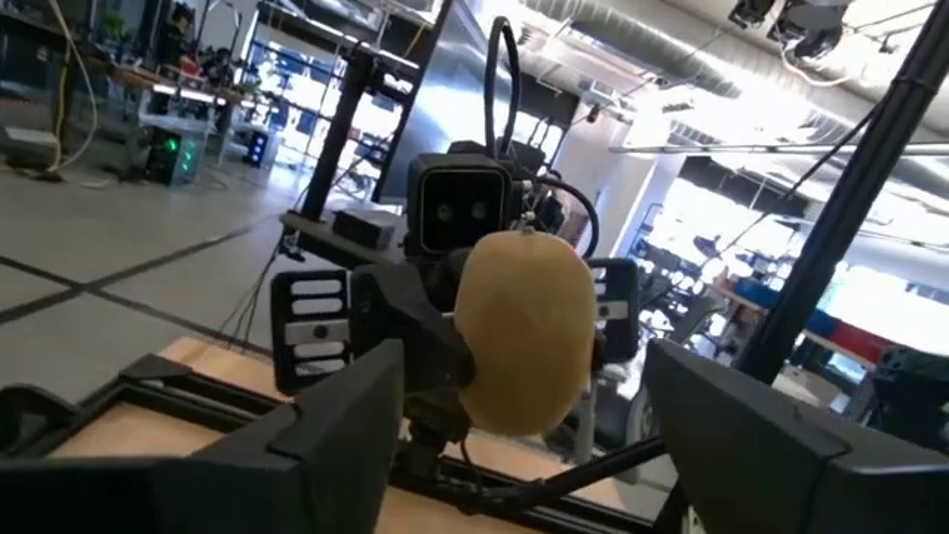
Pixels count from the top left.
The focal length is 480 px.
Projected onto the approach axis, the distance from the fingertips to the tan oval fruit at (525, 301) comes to 4 centimeters.
